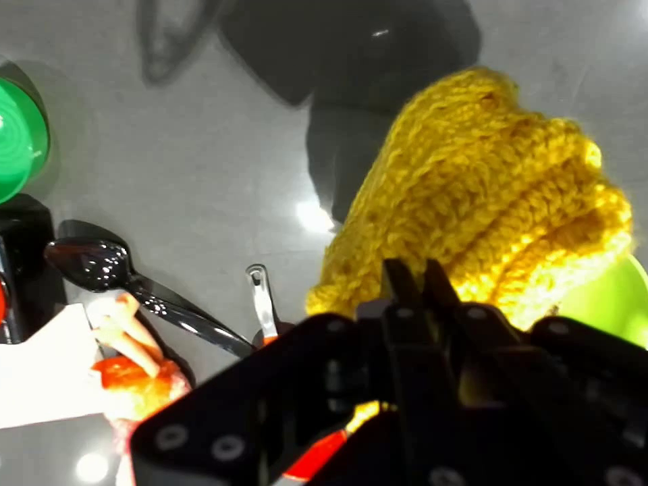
If you measured from the camera, would pixel column 196, row 170 or pixel column 181, row 441 be closer? Answer in a sentence.
Pixel column 181, row 441 is nearer the lens.
Depth of pixel column 50, row 243 minus depth of pixel column 149, row 426? I need it in mm. Answer in a sentence.
Pixel column 50, row 243 is farther by 368 mm.
distance from camera to pixel column 27, row 170? I need it in mm. Answer in a sentence.
That's 433 mm.
